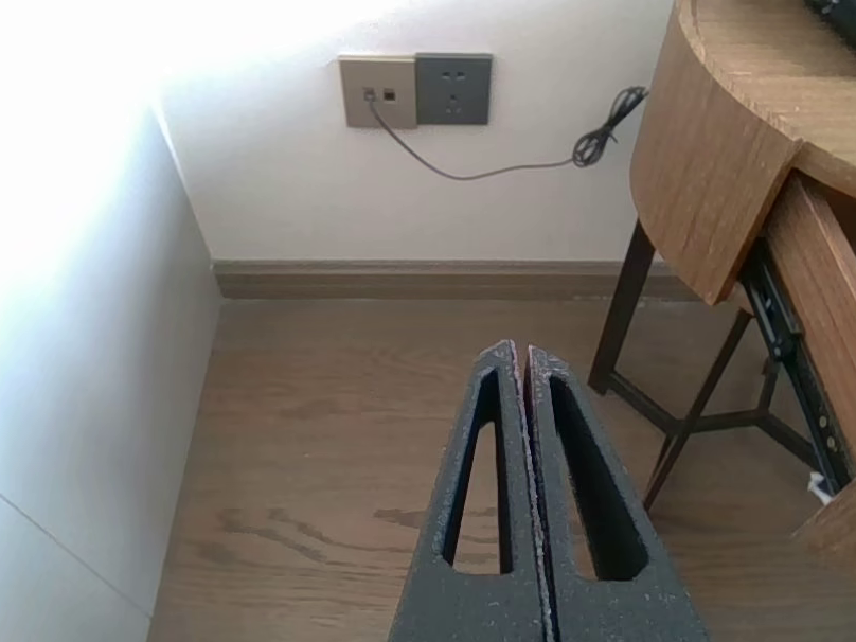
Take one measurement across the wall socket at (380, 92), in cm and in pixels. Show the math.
Actual size ≈ 8.6 cm
Endpoints: (342, 92), (415, 92)
Apparent size = 415 − 342 = 73 px
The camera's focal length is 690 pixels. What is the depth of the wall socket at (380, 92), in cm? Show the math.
Distance = focal length × actual size ÷ apparent size = 690 × 8.6 ÷ 73 = 81.3 cm
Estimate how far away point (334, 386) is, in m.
1.013
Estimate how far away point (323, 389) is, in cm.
100.7
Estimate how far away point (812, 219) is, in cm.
43.7
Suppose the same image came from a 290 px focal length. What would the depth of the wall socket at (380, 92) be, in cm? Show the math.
Distance = focal length × actual size ÷ apparent size = 290 × 8.6 ÷ 73 = 34.2 cm
